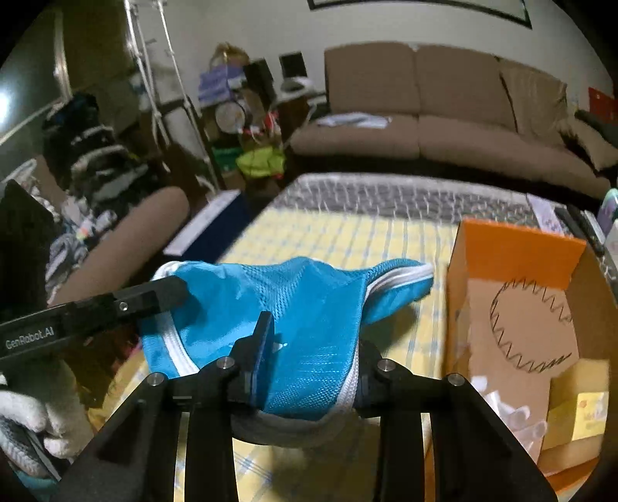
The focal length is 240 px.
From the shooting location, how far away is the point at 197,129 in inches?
39.71

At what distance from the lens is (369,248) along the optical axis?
362 mm

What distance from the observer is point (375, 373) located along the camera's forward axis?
0.241 feet

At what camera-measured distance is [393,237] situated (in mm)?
369

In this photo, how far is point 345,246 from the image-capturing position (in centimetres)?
37.7

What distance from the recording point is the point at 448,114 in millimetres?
1020

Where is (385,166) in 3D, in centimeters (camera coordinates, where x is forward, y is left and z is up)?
(92.7, -35.2, 38.8)

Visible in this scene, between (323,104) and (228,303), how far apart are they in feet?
5.28

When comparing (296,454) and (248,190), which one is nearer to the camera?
(296,454)

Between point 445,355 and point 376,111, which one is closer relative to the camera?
point 445,355

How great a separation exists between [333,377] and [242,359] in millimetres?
35

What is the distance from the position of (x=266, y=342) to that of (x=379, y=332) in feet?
0.64

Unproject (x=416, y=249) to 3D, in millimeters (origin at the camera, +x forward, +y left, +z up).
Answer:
(336, -173, 11)

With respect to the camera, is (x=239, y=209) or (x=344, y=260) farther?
(x=239, y=209)

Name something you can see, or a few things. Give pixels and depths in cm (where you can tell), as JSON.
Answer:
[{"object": "yellow checked table", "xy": [348, 239], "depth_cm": 38.6}, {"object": "orange cardboard box", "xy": [514, 286]}, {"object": "pouch", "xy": [294, 305], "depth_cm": 14.4}, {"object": "brown sofa", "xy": [444, 128], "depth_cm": 85.4}]

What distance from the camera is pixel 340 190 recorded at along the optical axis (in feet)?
1.71

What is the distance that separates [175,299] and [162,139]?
1046mm

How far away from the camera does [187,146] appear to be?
4.521 feet
